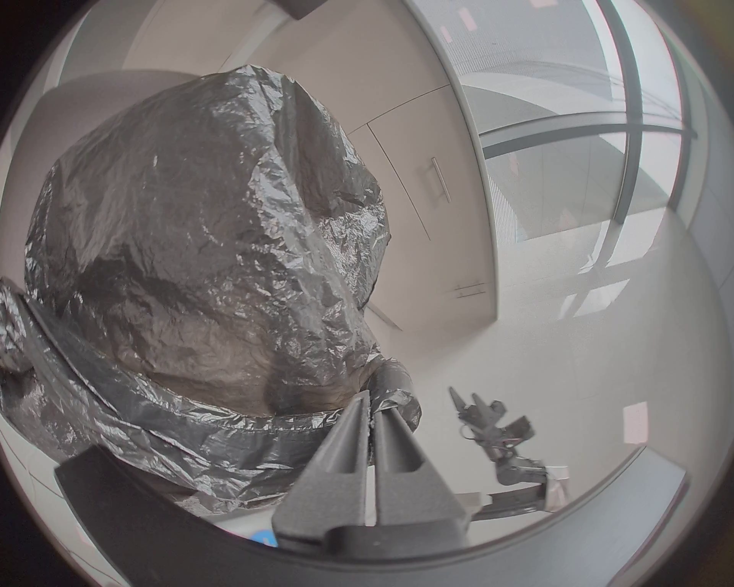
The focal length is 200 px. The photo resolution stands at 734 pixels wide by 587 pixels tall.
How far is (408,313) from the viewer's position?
4.005 feet

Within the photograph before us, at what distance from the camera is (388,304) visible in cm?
114.3

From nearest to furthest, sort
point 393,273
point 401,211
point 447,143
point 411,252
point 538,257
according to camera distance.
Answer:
point 447,143 → point 401,211 → point 411,252 → point 393,273 → point 538,257

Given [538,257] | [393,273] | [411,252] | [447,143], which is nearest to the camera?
[447,143]

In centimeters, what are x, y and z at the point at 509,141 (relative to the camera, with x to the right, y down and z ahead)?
(65.2, -69.4, 63.7)

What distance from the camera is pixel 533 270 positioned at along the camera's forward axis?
111.1 centimetres

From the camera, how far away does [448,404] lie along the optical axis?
103.0 centimetres

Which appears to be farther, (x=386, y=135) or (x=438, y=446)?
(x=438, y=446)

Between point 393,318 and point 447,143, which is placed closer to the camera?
point 447,143

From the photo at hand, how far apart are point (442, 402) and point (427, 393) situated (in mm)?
111

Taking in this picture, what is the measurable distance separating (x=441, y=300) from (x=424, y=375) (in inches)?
20.60

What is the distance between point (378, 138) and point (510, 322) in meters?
1.218

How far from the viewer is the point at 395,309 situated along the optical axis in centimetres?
118.5

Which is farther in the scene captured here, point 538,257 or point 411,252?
point 538,257

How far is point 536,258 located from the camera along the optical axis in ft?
3.714

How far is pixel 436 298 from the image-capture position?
1.036 meters

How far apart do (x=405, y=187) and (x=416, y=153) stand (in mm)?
108

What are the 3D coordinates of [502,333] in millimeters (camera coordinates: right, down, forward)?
(839, 243, 1062)

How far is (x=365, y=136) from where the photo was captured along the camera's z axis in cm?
42.3

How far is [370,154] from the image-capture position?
46.5cm

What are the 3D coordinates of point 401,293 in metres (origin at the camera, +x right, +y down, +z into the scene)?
(0.188, -0.006, 1.029)

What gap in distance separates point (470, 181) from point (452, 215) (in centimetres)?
13.2

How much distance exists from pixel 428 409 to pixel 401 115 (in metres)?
1.361
